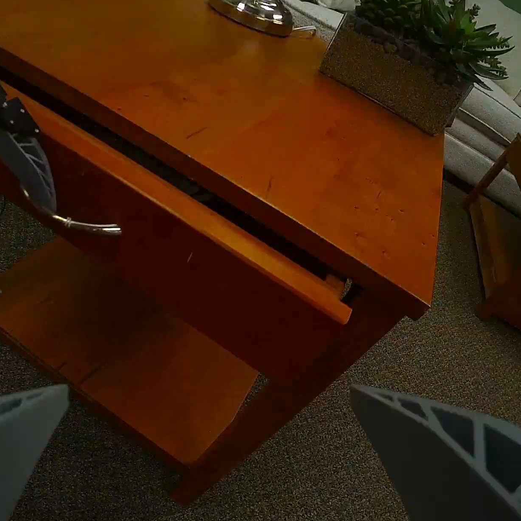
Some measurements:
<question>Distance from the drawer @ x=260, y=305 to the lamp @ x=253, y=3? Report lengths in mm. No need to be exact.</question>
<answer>550 millimeters</answer>
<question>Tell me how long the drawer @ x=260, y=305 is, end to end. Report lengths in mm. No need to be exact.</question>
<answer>256 millimeters</answer>
